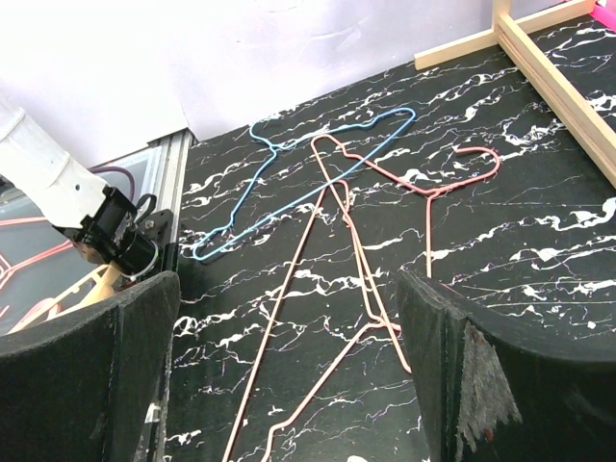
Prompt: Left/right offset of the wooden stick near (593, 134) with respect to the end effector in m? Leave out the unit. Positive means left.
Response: -0.331

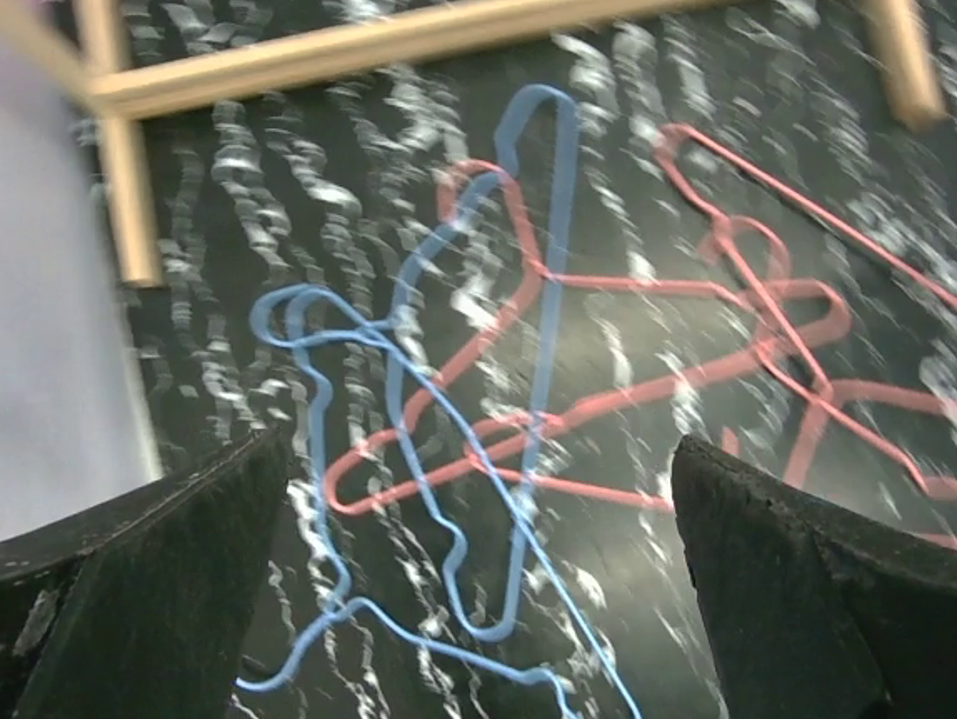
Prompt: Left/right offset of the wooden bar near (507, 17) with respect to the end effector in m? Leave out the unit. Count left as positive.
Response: -0.016

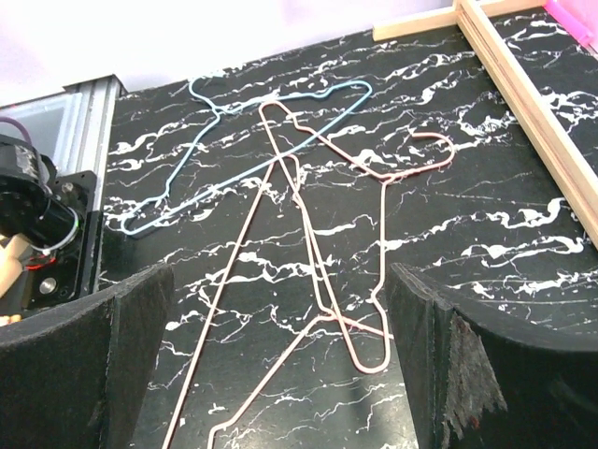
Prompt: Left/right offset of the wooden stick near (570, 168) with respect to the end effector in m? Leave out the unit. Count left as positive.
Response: -0.298

